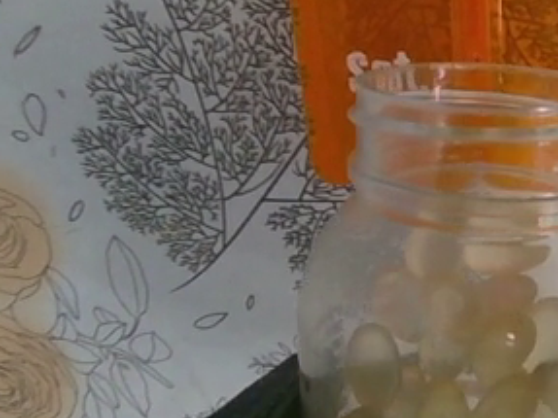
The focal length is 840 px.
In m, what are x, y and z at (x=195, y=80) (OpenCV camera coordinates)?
(-0.015, -0.025, 0.176)

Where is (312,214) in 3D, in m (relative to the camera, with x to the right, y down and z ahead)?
(0.008, 0.001, 0.182)

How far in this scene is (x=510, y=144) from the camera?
0.312 ft

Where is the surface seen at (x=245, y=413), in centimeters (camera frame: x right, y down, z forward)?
(-0.4, 2.7, 11.1)

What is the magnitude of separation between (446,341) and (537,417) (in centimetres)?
1.5

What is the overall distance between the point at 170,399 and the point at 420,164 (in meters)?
0.133

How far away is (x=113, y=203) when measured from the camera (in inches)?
7.63

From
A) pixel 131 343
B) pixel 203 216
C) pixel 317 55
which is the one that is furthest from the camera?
pixel 131 343

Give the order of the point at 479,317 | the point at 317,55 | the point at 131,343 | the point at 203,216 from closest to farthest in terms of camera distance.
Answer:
the point at 479,317 < the point at 317,55 < the point at 203,216 < the point at 131,343

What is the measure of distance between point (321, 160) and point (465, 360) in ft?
0.195

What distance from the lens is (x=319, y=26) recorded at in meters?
0.140

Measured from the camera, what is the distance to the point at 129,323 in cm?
20.7

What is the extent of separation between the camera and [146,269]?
199 millimetres

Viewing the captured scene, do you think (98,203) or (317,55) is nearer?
(317,55)

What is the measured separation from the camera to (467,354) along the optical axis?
98mm

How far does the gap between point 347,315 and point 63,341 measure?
0.125m

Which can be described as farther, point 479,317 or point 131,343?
point 131,343

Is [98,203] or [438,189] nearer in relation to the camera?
[438,189]

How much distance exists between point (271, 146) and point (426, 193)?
0.267 ft

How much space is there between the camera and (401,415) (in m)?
0.102

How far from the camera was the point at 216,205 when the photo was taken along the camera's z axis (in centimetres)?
18.7

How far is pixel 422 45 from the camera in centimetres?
13.7

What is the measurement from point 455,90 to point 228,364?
0.404ft
